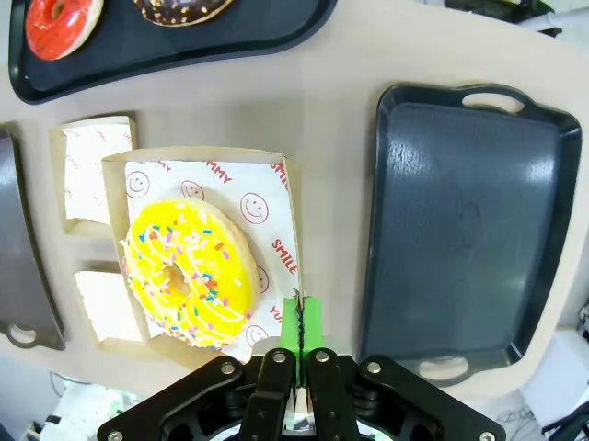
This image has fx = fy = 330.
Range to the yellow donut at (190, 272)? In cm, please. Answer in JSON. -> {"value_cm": 15.4}
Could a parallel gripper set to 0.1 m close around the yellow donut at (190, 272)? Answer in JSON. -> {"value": true}
